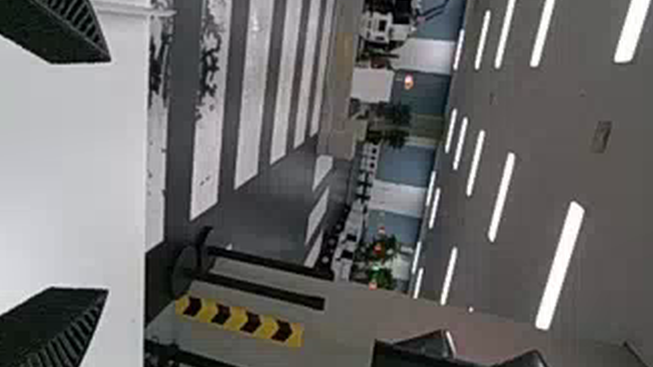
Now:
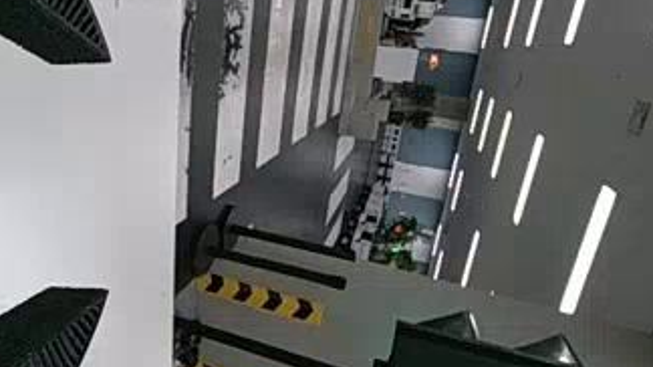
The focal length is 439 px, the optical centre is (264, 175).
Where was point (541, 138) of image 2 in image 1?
[512, 156]
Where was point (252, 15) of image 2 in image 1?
[229, 38]
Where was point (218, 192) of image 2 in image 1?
[196, 214]
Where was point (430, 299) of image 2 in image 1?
[408, 318]
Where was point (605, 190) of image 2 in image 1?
[574, 206]
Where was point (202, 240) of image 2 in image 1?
[179, 263]
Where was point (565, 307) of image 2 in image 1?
[540, 323]
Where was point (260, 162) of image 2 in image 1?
[239, 182]
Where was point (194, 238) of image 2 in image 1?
[171, 262]
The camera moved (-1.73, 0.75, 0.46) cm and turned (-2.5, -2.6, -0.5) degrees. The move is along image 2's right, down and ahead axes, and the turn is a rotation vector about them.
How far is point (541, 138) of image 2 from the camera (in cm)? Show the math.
Same point in image 1: (512, 156)
Lens distortion: small
With the camera's turn undone = (512, 156) rotated by (2.5, 2.6, 0.5) degrees = (540, 138)
Shift in x = 540 - 541 = -1 px, too small to triangulate
Estimated depth ~ 567.2 cm
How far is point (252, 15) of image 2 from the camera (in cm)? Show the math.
Same point in image 1: (229, 38)
Lens distortion: small
With the camera's turn undone = (229, 38) rotated by (2.5, 2.6, 0.5) degrees = (250, 17)
Shift in x = 250 - 252 = -2 px, too small to triangulate
Estimated depth ~ 274.8 cm
